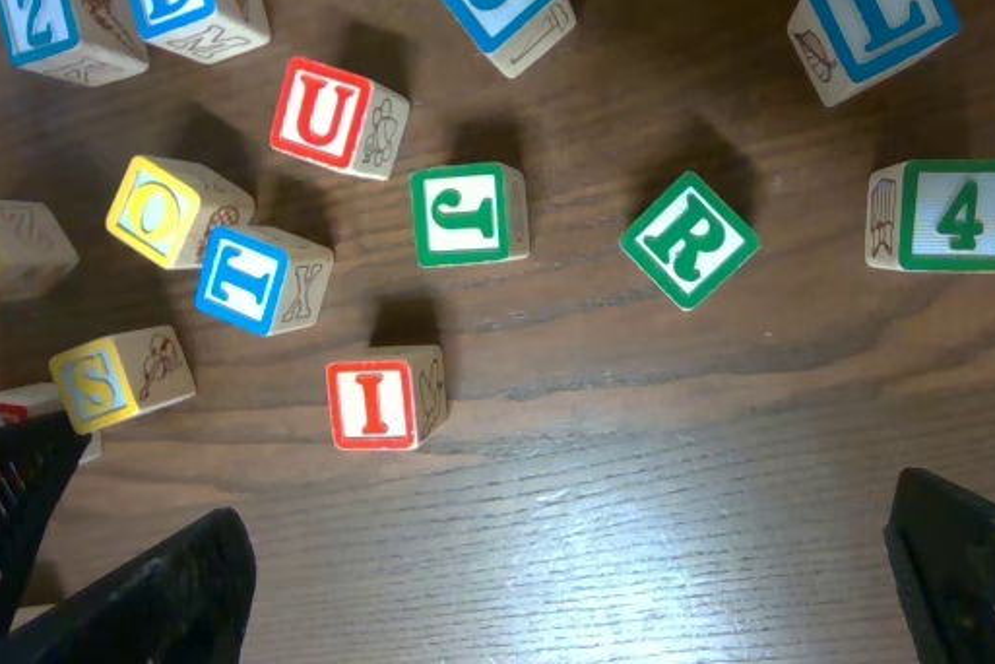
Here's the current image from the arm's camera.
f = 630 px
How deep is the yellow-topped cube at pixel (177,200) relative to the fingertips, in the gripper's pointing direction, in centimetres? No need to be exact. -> 13cm ahead.
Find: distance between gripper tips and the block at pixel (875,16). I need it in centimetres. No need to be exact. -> Roughly 16cm.
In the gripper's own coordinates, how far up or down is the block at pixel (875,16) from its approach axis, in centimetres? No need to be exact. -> The gripper should go 7cm up.
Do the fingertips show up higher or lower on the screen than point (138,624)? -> In the picture, the fingertips appear higher than point (138,624).
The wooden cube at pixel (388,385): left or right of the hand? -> Going by the photo, left.
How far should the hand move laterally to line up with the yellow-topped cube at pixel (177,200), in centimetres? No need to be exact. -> Probably 13cm left.
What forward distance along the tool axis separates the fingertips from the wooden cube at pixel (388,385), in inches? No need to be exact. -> It's 4in.
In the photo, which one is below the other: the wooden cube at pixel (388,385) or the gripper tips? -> The gripper tips appear below the wooden cube at pixel (388,385) in the photo.
